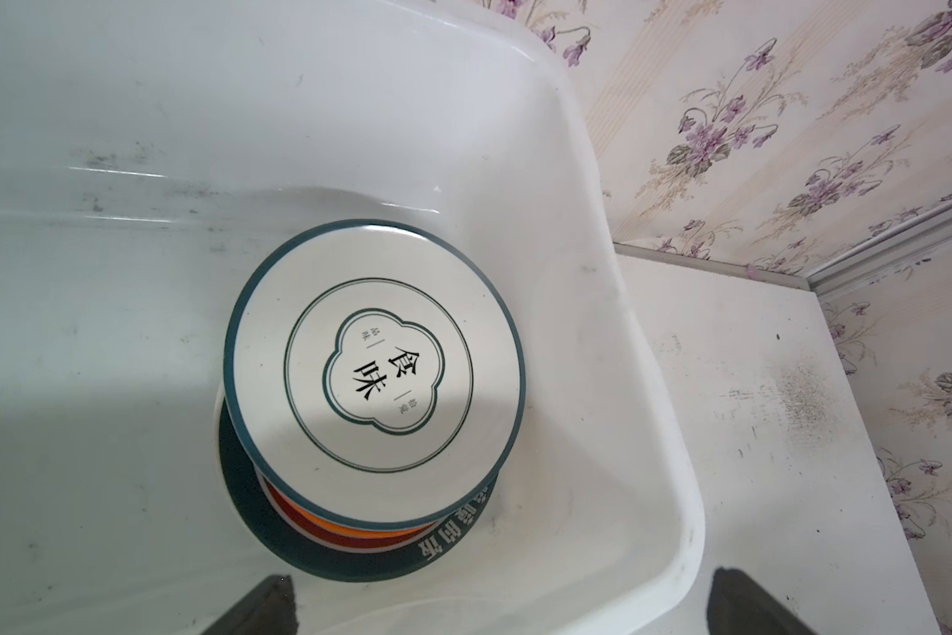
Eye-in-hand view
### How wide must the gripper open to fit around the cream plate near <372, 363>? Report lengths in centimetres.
17.9 centimetres.

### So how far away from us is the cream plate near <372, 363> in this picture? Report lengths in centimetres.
26.7 centimetres.

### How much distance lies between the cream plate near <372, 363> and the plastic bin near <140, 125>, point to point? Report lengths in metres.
0.181 metres.

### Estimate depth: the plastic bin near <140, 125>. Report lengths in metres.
0.244 metres.

